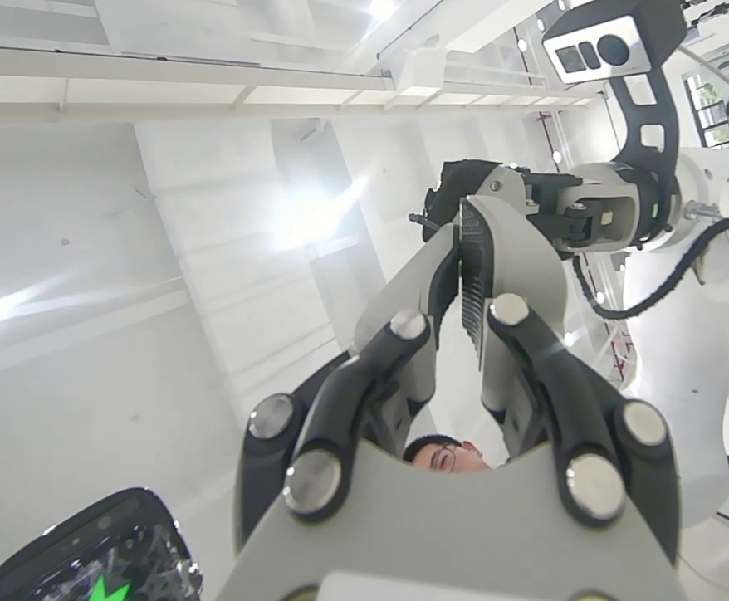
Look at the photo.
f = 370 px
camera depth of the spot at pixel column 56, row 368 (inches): 176.0
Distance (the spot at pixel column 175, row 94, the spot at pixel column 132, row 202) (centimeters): 123.4
